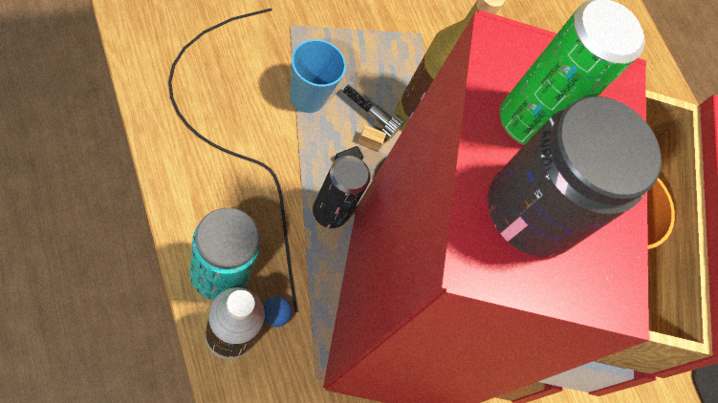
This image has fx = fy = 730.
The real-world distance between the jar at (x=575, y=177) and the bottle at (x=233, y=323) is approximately 481 mm.
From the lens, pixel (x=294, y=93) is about 1063 mm away.
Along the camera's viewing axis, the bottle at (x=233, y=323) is 824 mm out.
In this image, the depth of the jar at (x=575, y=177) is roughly 461 mm.
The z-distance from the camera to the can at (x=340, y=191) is 921 mm.
